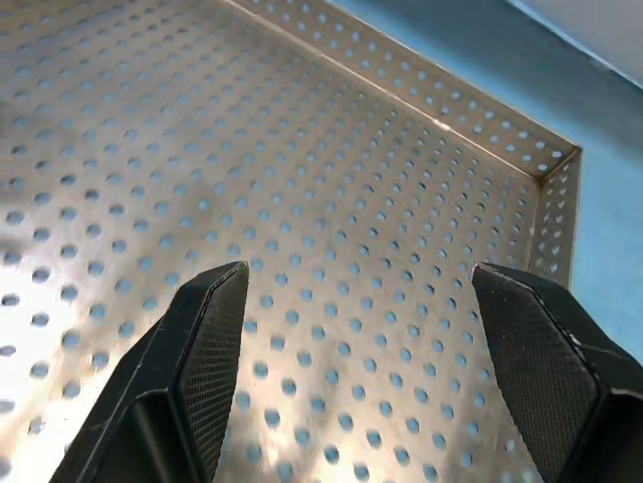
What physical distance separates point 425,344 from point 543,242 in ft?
0.393

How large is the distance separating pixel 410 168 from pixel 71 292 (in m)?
0.214

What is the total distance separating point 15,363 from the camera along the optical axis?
15.2 cm

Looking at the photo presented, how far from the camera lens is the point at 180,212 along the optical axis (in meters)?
0.207

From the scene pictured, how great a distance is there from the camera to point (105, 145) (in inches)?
8.48

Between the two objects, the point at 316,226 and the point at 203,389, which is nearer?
the point at 203,389

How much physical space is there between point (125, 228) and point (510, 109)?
0.911 ft

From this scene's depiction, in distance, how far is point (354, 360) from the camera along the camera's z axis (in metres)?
0.193

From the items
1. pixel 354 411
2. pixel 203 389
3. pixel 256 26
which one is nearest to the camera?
pixel 203 389

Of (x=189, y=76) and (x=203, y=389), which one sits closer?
(x=203, y=389)

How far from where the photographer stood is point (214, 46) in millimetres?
285

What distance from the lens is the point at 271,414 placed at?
170 mm

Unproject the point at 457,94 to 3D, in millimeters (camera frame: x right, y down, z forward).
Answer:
(112, -113, 304)

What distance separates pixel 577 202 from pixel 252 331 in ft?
0.741

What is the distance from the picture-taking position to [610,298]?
0.857ft

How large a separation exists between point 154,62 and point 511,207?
26.6 centimetres

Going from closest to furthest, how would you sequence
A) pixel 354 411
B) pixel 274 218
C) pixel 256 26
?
pixel 354 411
pixel 274 218
pixel 256 26

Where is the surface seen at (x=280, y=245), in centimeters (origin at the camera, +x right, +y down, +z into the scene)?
(-1.7, 0.3, 21.5)

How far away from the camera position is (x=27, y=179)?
19.3cm

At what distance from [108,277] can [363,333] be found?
12.5 centimetres

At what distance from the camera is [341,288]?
21.2 centimetres

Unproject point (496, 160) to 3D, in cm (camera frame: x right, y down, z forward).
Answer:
(14.3, -6.2, 30.5)

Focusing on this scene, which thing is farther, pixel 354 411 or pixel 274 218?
pixel 274 218
